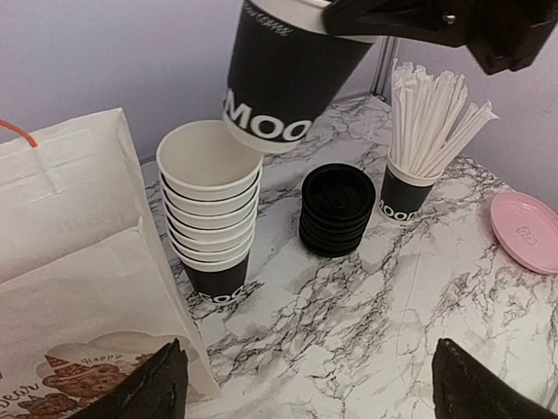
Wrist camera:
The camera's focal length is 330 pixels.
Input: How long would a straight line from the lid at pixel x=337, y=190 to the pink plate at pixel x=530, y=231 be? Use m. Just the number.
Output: 0.409
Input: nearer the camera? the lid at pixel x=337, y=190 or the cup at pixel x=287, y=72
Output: cup
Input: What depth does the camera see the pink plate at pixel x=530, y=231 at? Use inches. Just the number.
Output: 20.6
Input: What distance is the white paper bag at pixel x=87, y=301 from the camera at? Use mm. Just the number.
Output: 118
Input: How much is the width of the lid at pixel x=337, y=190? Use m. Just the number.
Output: 0.090
